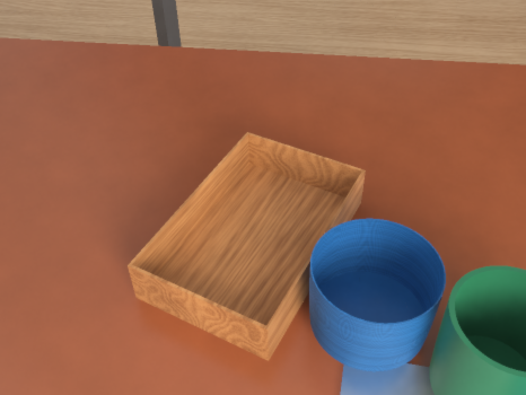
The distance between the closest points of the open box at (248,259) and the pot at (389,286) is 6mm.
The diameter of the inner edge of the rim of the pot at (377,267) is 113mm.
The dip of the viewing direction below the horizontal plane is 44 deg.
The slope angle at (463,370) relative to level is 89 deg.
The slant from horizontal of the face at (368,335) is 89 deg.
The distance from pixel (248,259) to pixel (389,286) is 146mm.
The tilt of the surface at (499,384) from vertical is 1 deg.
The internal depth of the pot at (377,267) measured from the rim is 74mm.
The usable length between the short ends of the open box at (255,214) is 223mm.
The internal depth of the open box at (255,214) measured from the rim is 47mm.
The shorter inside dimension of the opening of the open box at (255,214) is 143mm.
